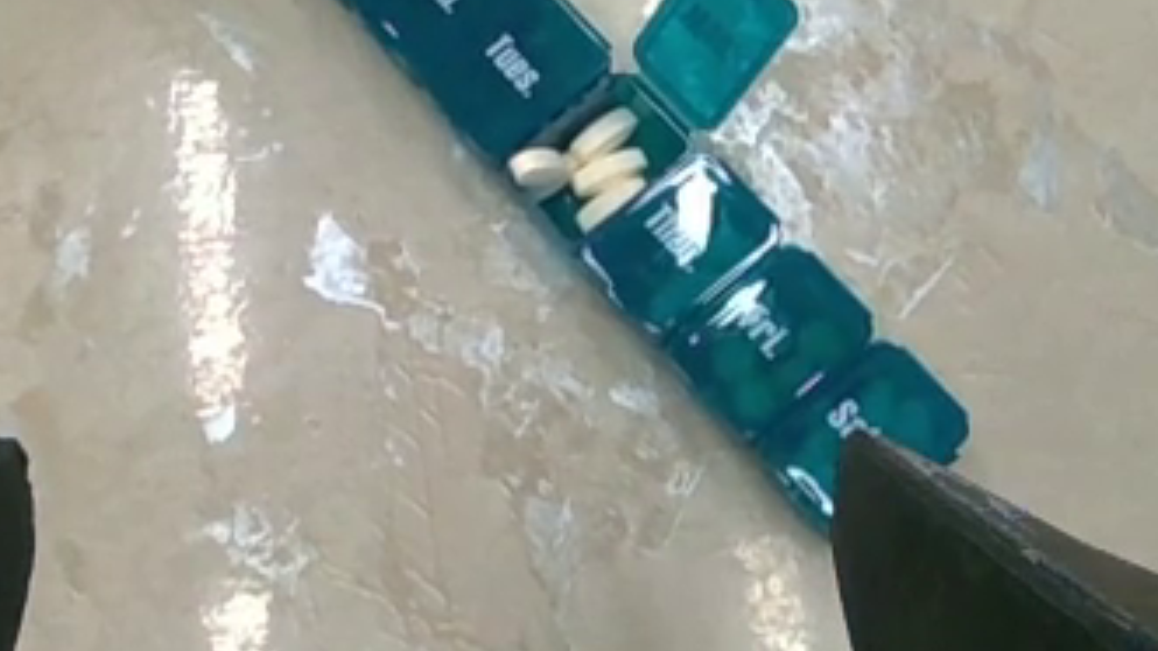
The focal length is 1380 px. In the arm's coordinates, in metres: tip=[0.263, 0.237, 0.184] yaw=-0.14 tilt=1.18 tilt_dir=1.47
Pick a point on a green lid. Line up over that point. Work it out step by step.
Green lid: at (718, 26)
Where the gripper would land: (518, 602)
Offset right in the picture ≈ 0.049 m
Offset up in the picture ≈ 0.119 m
Picture right, in the arm's axes = (cos(yaw), sin(yaw)) = (cos(-0.14), sin(-0.14)) = (0.990, -0.140)
Picture up, in the arm's axes = (-sin(yaw), cos(yaw)) = (0.140, 0.990)
Move = offset right × picture right + offset up × picture up = 0.049 × (0.990, -0.140) + 0.119 × (0.140, 0.990) = (0.065, 0.111) m
Target = tip + move = (0.263, 0.237) + (0.065, 0.111) = (0.328, 0.348) m
Length of the move = √(0.065² + 0.111²) = 0.129 m
Lined up already (within 0.02 m)? 0.129 ≥ 0.02, so no
